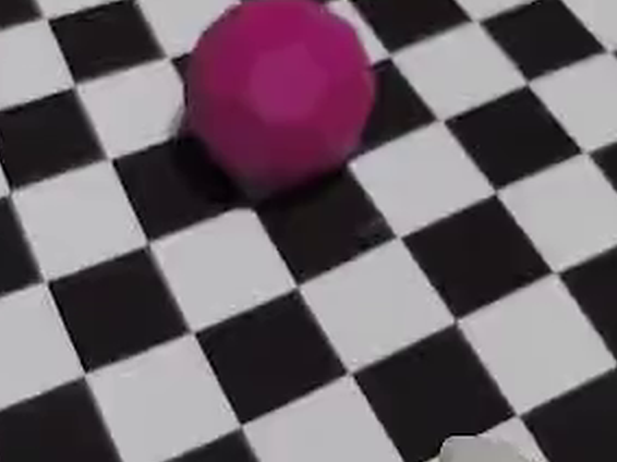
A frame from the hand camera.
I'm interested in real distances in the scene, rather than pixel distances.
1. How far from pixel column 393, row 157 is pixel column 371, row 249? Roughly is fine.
21 mm
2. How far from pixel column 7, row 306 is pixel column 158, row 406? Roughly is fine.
34 mm
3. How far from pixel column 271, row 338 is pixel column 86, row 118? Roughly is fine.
61 mm
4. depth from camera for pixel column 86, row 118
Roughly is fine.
229 mm
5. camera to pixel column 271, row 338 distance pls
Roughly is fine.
202 mm
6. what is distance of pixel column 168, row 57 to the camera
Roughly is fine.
239 mm
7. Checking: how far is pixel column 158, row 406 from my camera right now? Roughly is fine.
195 mm
